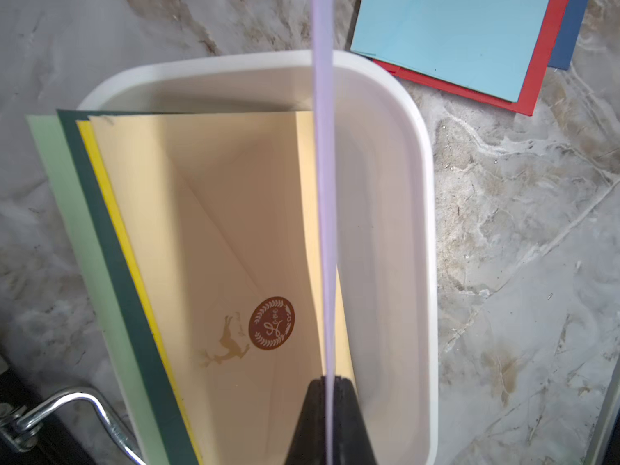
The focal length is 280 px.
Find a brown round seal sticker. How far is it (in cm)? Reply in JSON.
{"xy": [272, 322], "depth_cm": 15.8}
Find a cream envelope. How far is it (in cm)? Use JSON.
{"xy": [209, 182], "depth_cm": 12.9}
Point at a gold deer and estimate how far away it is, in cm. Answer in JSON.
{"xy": [234, 349], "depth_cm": 15.0}
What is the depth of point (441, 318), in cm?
21.8
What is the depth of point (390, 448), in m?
0.197
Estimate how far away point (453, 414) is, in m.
0.239
